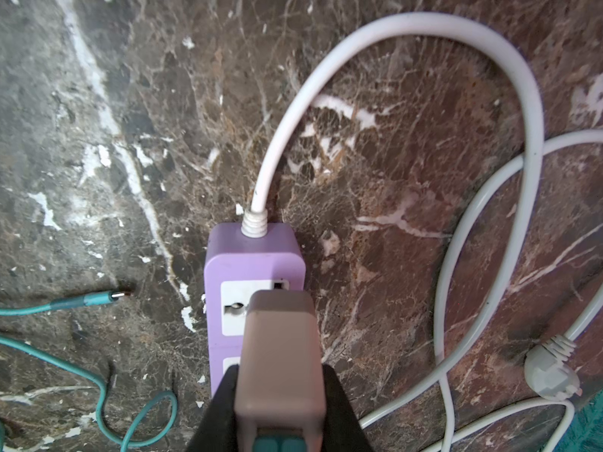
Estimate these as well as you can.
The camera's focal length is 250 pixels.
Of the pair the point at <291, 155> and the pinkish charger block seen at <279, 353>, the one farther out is the point at <291, 155>.
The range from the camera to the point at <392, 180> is 15.0 cm.
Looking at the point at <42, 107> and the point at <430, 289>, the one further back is the point at <430, 289>.
